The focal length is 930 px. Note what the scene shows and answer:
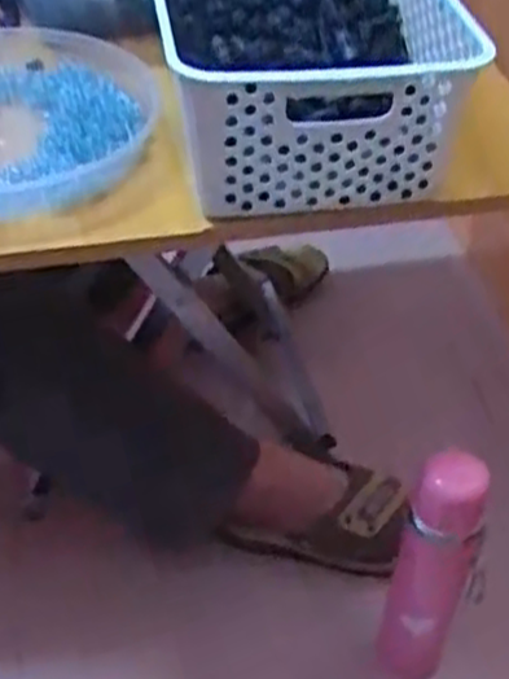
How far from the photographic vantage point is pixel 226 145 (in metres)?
0.574

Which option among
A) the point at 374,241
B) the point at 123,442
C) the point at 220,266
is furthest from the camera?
the point at 374,241

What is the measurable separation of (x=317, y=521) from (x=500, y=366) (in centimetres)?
60.6

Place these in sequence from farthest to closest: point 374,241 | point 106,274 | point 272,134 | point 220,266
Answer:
point 374,241
point 220,266
point 106,274
point 272,134

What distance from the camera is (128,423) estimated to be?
0.959 meters

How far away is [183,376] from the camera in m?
0.989

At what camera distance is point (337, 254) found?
142.9cm

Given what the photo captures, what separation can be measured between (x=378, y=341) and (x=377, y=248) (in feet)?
0.472

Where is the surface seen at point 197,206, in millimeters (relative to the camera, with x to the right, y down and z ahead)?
(-38, -88, 626)

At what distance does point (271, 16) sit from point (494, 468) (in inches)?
41.22

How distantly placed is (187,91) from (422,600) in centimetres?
49.6

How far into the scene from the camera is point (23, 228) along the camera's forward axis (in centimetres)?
61.8

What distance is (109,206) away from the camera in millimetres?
633

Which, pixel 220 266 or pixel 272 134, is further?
pixel 220 266

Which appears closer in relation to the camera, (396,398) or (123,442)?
(123,442)

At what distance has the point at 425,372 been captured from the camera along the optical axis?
147.1 centimetres

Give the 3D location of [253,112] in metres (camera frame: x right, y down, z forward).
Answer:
(0.000, -0.134, 0.557)

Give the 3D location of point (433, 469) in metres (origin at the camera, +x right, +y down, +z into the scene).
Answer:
(0.143, 0.104, 0.731)

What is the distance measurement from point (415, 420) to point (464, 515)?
0.774 meters

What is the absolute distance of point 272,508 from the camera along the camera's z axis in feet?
3.262

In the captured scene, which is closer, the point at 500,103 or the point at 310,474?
the point at 500,103

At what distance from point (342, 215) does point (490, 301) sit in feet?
2.707

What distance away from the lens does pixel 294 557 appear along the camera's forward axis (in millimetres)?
1011
